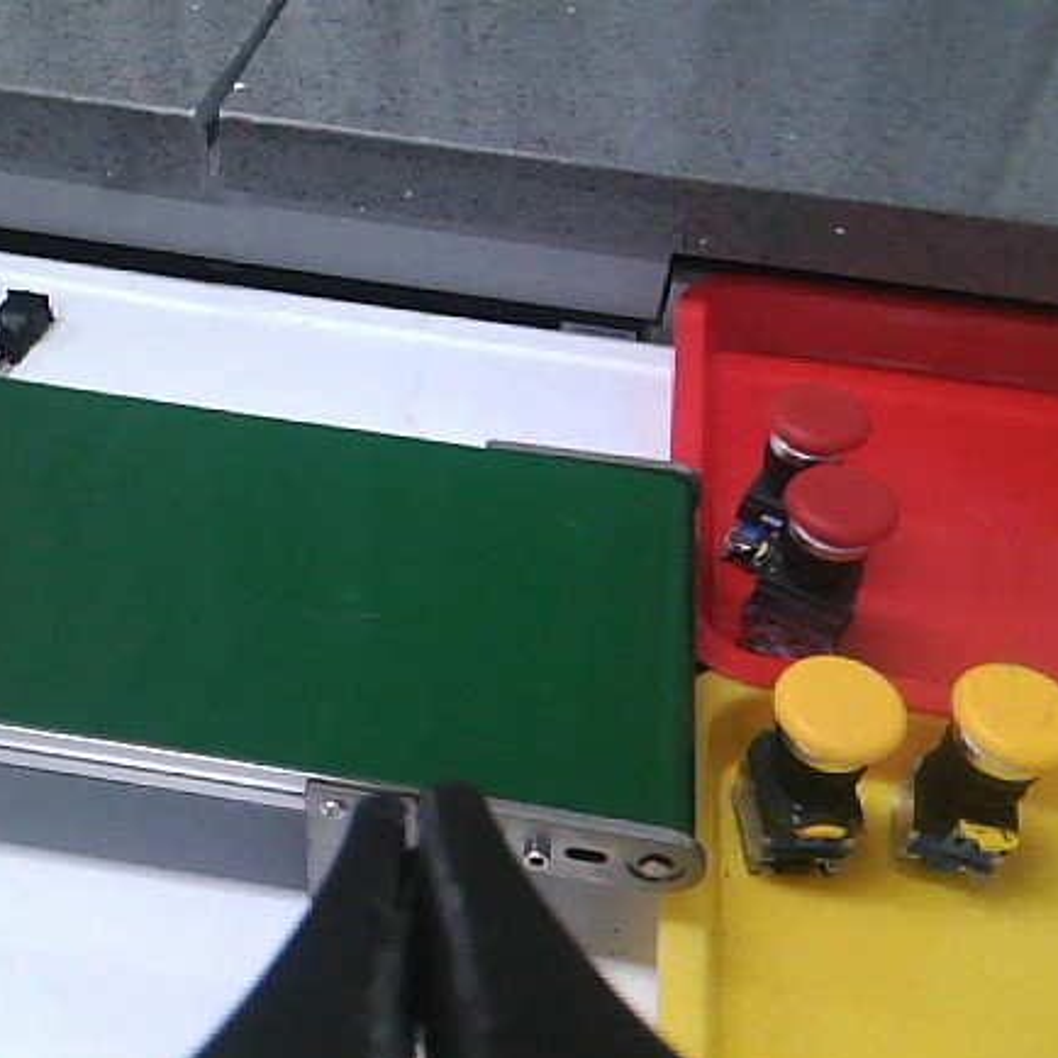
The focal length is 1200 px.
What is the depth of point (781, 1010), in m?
0.367
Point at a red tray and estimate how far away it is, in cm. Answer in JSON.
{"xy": [1034, 440], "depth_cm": 55.7}
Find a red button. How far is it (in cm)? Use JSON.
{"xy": [817, 420], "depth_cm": 44.3}
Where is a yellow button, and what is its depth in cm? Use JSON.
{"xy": [839, 708], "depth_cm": 35.3}
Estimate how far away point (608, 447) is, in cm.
55.0
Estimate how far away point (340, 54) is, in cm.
59.8
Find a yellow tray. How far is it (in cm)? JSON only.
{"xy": [910, 1017], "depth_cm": 36.7}
